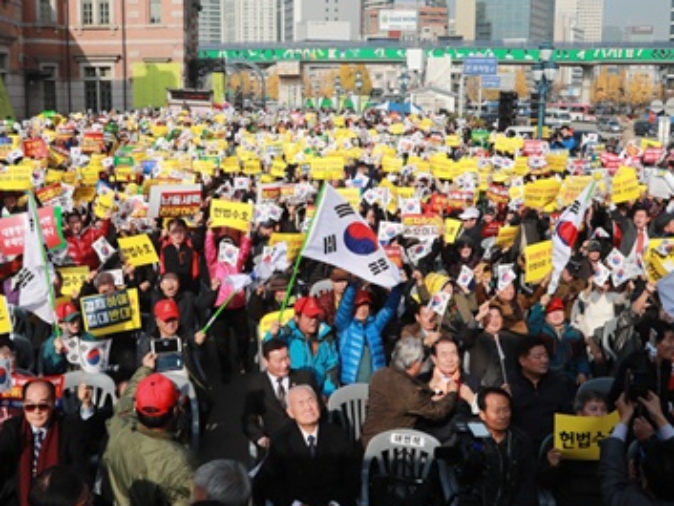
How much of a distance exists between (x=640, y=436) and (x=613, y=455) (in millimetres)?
715

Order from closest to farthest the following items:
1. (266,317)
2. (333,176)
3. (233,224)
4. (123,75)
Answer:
1. (266,317)
2. (233,224)
3. (333,176)
4. (123,75)

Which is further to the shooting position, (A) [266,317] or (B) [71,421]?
(A) [266,317]

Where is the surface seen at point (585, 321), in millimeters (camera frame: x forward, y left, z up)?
(8719, -2521, -701)

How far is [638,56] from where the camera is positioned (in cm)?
8193

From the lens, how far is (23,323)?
833 centimetres

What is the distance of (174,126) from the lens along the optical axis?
28274 mm

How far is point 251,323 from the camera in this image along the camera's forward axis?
969cm

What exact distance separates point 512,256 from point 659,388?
5.12 meters

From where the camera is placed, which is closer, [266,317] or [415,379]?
[415,379]

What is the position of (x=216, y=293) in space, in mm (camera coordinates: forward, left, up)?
(8812, 1273, -423)

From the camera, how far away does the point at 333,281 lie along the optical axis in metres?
7.73

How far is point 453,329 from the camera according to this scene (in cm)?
820

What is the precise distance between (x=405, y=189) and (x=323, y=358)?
685cm

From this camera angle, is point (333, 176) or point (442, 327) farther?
point (333, 176)

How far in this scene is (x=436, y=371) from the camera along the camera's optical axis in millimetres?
6092

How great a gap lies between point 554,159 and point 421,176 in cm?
319

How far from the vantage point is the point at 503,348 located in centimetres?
691

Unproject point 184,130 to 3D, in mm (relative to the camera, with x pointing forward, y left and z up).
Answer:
(25659, 4709, 3767)

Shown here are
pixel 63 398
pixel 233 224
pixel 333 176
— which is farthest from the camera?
pixel 333 176

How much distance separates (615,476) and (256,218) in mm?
8455

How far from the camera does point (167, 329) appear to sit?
6808mm

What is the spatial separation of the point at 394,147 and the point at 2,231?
14624mm
